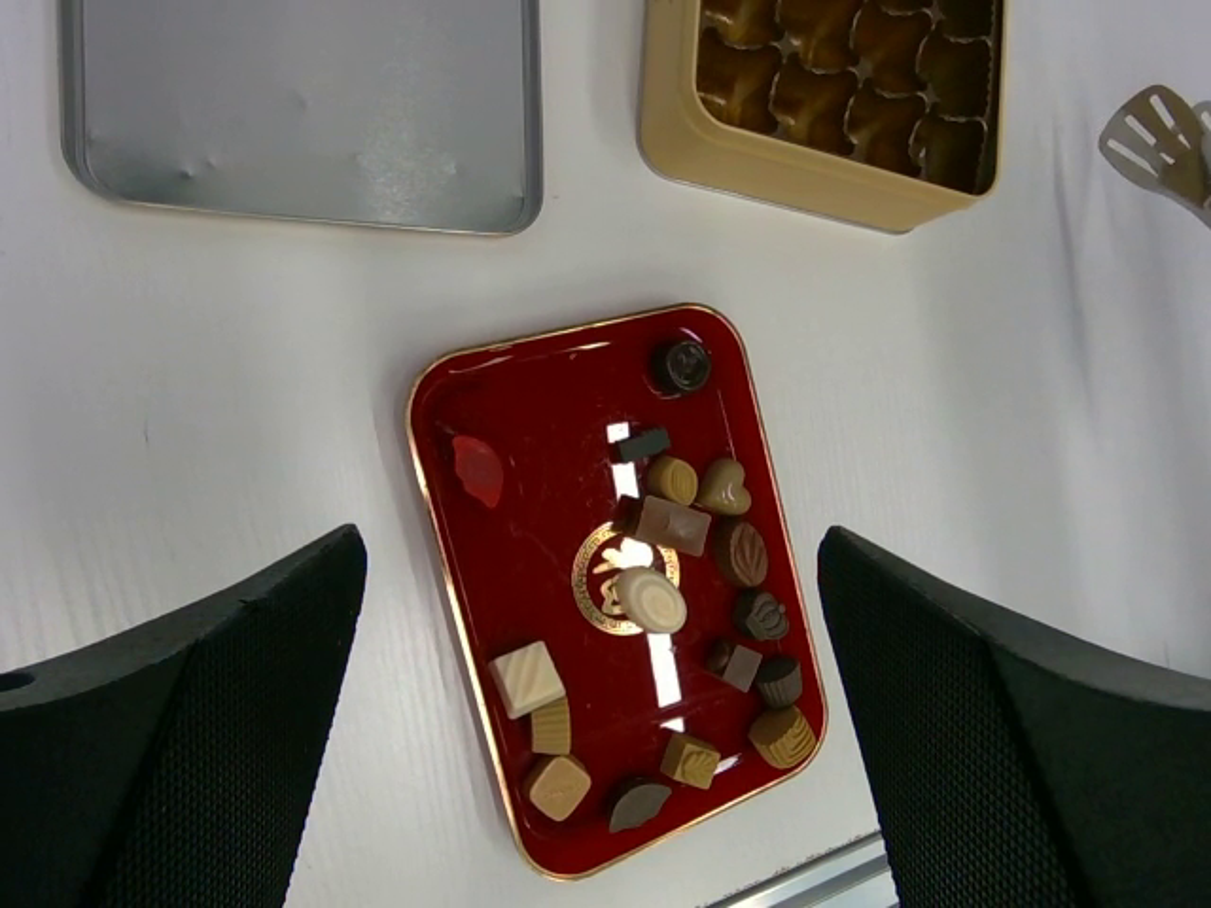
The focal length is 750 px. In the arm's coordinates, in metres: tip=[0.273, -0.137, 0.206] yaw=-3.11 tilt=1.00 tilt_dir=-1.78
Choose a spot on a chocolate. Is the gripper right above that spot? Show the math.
Chocolate: at (742, 558)
Spot straight below the gripper: (446, 532)
Error right in the image ≈ 0.143 m
Error up in the image ≈ -0.015 m
Image right, in the arm's axes = (cos(yaw), sin(yaw)) = (cos(-3.11), sin(-3.11)) = (-1.000, -0.032)
Image up, in the arm's axes = (-sin(yaw), cos(yaw)) = (0.032, -1.000)
Move = error right * image right + error up * image up = 0.143 * (-1.000, -0.032) + (-0.015) * (0.032, -1.000) = (-0.143, 0.010) m
New position = tip + move = (0.273, -0.137) + (-0.143, 0.010) = (0.130, -0.127) m
Length of the move = sqrt((-0.143)^2 + 0.010^2) = 0.143 m
Lined up (within 0.02 m)? 0.143 >= 0.02, so no
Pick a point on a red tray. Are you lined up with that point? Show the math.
Red tray: at (532, 558)
Spot straight below the gripper: (446, 532)
Error right in the image ≈ 0.042 m
Error up in the image ≈ -0.012 m
Image right, in the arm's axes = (cos(yaw), sin(yaw)) = (cos(-3.11), sin(-3.11)) = (-1.000, -0.032)
Image up, in the arm's axes = (-sin(yaw), cos(yaw)) = (0.032, -1.000)
Move = error right * image right + error up * image up = 0.042 * (-1.000, -0.032) + (-0.012) * (0.032, -1.000) = (-0.042, 0.011) m
New position = tip + move = (0.273, -0.137) + (-0.042, 0.011) = (0.231, -0.126) m
Length of the move = sqrt((-0.042)^2 + 0.011^2) = 0.043 m
Lined up (within 0.02 m)? 0.043 >= 0.02, so no
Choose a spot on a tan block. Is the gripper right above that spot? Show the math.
Tan block: at (691, 761)
Spot straight below the gripper: (446, 532)
Error right in the image ≈ 0.116 m
Error up in the image ≈ -0.109 m
Image right, in the arm's axes = (cos(yaw), sin(yaw)) = (cos(-3.11), sin(-3.11)) = (-1.000, -0.032)
Image up, in the arm's axes = (-sin(yaw), cos(yaw)) = (0.032, -1.000)
Move = error right * image right + error up * image up = 0.116 * (-1.000, -0.032) + (-0.109) * (0.032, -1.000) = (-0.119, 0.105) m
New position = tip + move = (0.273, -0.137) + (-0.119, 0.105) = (0.154, -0.032) m
Length of the move = sqrt((-0.119)^2 + 0.105^2) = 0.159 m
Lined up (within 0.02 m)? 0.159 >= 0.02, so no
